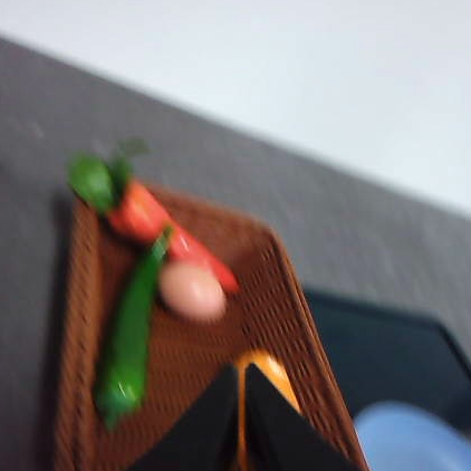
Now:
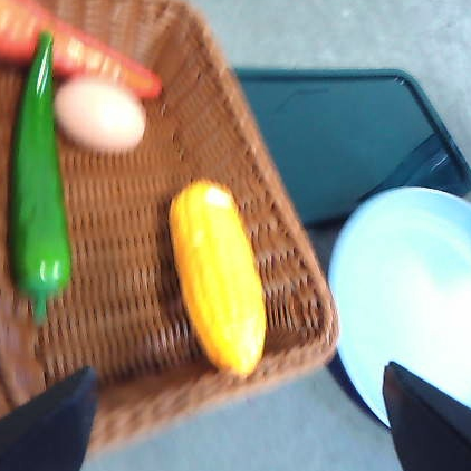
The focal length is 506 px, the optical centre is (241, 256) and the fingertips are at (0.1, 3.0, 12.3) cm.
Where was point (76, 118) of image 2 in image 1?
[172, 291]
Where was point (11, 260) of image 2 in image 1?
[97, 377]
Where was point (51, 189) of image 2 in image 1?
[142, 330]
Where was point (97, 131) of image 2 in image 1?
[187, 302]
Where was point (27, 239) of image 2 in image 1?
[115, 360]
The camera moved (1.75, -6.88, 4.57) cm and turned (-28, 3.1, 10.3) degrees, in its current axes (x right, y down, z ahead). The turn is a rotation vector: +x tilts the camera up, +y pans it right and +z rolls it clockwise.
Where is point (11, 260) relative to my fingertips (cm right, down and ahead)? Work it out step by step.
In image 1: (97, 377)
Lens distortion: small
Corrected for the turn = (97, 377) rotated by (28, -3.1, -10.3) degrees = (69, 153)
Shift in y = 153 − 260 = -107 px
Pixels from centre = 153 − 256 = -103 px
Depth = (focal length × move down − pixels from centre × move ahead) / shift = (506 × (-6.88) − (-103) × 4.57) / (-107) = (-3481.28 − (-470.71)) / (-107) = -3010.57 / (-107) = 28.1 cm
Right of the camera = (x − centre x) × depth / focal length = (11 − 241) × 28.1 / 506 = -12.8 cm
Down from the camera = (y − centre y) × depth / focal length = (260 − 256) × 28.1 / 506 = 0.2 cm
Offset = (right, down, depth) − fingertips = (-12.8, 0.2, 28.1) − (0.1, 3.0, 12.3) = (-12.9, -2.8, 15.8) cm
Between the fingers? no
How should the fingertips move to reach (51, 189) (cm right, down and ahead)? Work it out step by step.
In image 1: (142, 330)
Lens distortion: small
Corrected for the turn = (142, 330) rotated by (28, -3.1, -10.3) degrees = (100, 97)
Shift in y = 97 − 189 = -92 px
Pixels from centre = 97 − 256 = -159 px
Depth = (focal length × move down − pixels from centre × move ahead) / shift = (506 × (-6.88) − (-159) × 4.57) / (-92) = (-3481.28 − (-726.63)) / (-92) = -2754.65 / (-92) = 29.9 cm
Right of the camera = (x − centre x) × depth / focal length = (51 − 241) × 29.9 / 506 = -11.2 cm
Down from the camera = (y − centre y) × depth / focal length = (189 − 256) × 29.9 / 506 = -4.0 cm
Offset = (right, down, depth) − fingertips = (-11.2, -4.0, 29.9) − (0.1, 3.0, 12.3) = (-11.3, -7.0, 17.6) cm
Between the fingers? no
